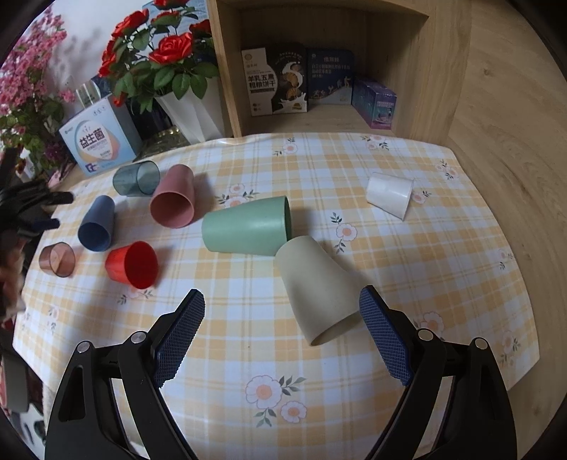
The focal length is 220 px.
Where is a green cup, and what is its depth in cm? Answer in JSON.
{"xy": [245, 226], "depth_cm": 24.6}
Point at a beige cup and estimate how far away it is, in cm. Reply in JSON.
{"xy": [319, 294], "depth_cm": 18.7}
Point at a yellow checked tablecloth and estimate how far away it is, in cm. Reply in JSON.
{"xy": [354, 382], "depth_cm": 18.6}
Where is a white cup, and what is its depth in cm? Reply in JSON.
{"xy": [390, 195], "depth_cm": 28.1}
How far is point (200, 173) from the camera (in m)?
0.41
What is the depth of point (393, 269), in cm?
26.1
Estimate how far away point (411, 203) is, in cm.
32.7
